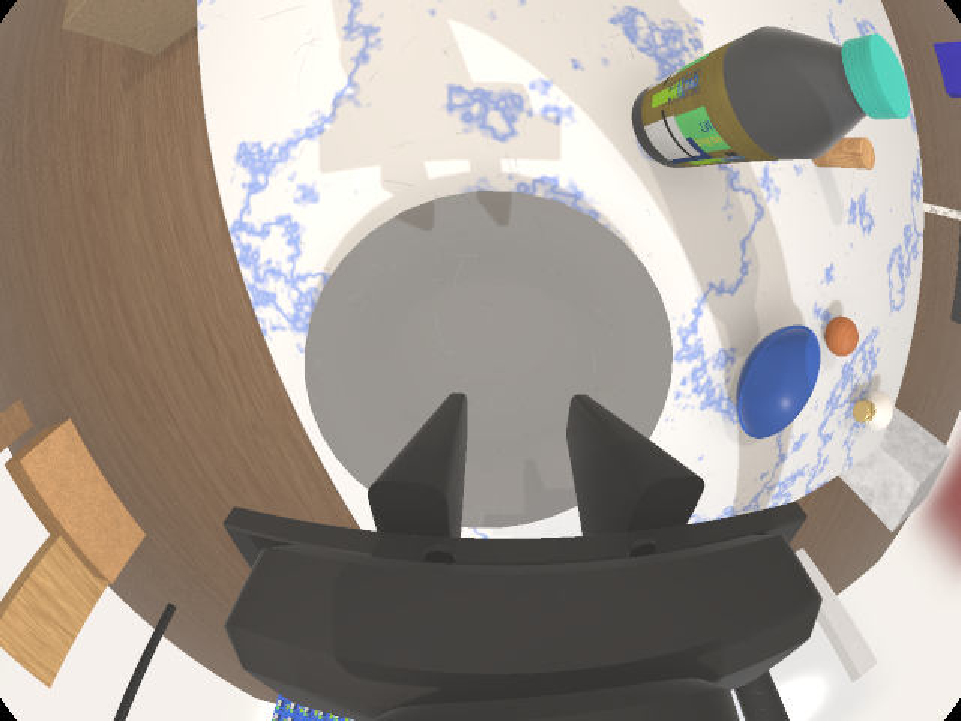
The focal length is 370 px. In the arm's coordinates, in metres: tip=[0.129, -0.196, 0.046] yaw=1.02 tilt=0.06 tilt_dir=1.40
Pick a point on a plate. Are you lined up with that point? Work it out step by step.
Plate: at (488, 335)
Where the gripper would land: (493, 309)
Error right in the picture ≈ -0.002 m
Error up in the picture ≈ -0.018 m
Picture right, in the arm's axes = (cos(yaw), sin(yaw)) = (cos(1.02), sin(1.02)) = (0.523, 0.852)
Picture up, in the arm's axes = (-sin(yaw), cos(yaw)) = (-0.852, 0.523)
Move = error right * picture right + error up * picture up = -0.002 * (0.523, 0.852) + (-0.018) * (-0.852, 0.523) = (0.014, -0.011) m
Target = tip + move = (0.129, -0.196) + (0.014, -0.011) = (0.143, -0.207) m
Distance to move = sqrt(0.014^2 + (-0.011)^2) = 0.018 m
Lined up (within 0.02 m)? 0.018 < 0.02, so yes
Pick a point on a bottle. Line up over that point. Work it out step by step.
Bottle: at (763, 104)
Where the gripper would land: (493, 309)
Error right in the picture ≈ 0.093 m
Error up in the picture ≈ 0.116 m
Picture right, in the arm's axes = (cos(yaw), sin(yaw)) = (cos(1.02), sin(1.02)) = (0.523, 0.852)
Picture up, in the arm's axes = (-sin(yaw), cos(yaw)) = (-0.852, 0.523)
Move = error right * picture right + error up * picture up = 0.093 * (0.523, 0.852) + 0.116 * (-0.852, 0.523) = (-0.050, 0.140) m
Target = tip + move = (0.129, -0.196) + (-0.050, 0.140) = (0.079, -0.056) m
Distance to move = sqrt((-0.050)^2 + 0.140^2) = 0.149 m
Already lined up (within 0.02 m)? 0.149 >= 0.02, so no
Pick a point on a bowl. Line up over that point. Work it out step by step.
Bowl: at (777, 380)
Where the gripper would land: (493, 309)
Error right in the picture ≈ 0.266 m
Error up in the picture ≈ -0.056 m
Picture right, in the arm's axes = (cos(yaw), sin(yaw)) = (cos(1.02), sin(1.02)) = (0.523, 0.852)
Picture up, in the arm's axes = (-sin(yaw), cos(yaw)) = (-0.852, 0.523)
Move = error right * picture right + error up * picture up = 0.266 * (0.523, 0.852) + (-0.056) * (-0.852, 0.523) = (0.187, 0.197) m
Target = tip + move = (0.129, -0.196) + (0.187, 0.197) = (0.316, 0.001) m
Distance to move = sqrt(0.187^2 + 0.197^2) = 0.272 m
Already lined up (within 0.02 m)? 0.272 >= 0.02, so no
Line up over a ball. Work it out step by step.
Ball: at (841, 337)
Where the gripper would land: (493, 309)
Error right in the picture ≈ 0.321 m
Error up in the picture ≈ -0.003 m
Picture right, in the arm's axes = (cos(yaw), sin(yaw)) = (cos(1.02), sin(1.02)) = (0.523, 0.852)
Picture up, in the arm's axes = (-sin(yaw), cos(yaw)) = (-0.852, 0.523)
Move = error right * picture right + error up * picture up = 0.321 * (0.523, 0.852) + (-0.003) * (-0.852, 0.523) = (0.170, 0.272) m
Target = tip + move = (0.129, -0.196) + (0.170, 0.272) = (0.299, 0.076) m
Distance to move = sqrt(0.170^2 + 0.272^2) = 0.321 m
Already lined up (within 0.02 m)? 0.321 >= 0.02, so no
